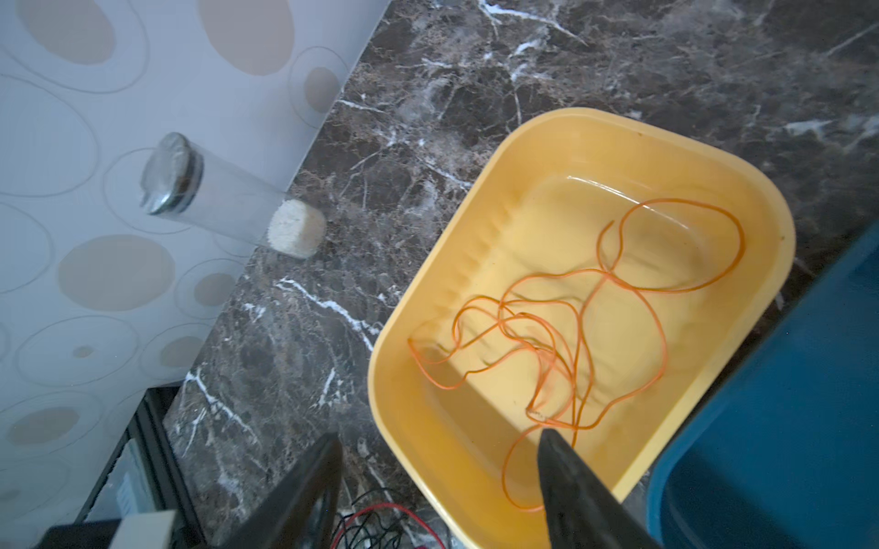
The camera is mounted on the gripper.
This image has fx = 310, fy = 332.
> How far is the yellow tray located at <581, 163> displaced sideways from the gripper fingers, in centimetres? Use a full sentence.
The lateral shift required before the jaws line up with the yellow tray located at <581, 163> is 10.9 cm to the right.
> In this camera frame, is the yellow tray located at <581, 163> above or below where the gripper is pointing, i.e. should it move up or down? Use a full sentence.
For pointing at the yellow tray located at <581, 163>, the required shift in the wrist image is up.
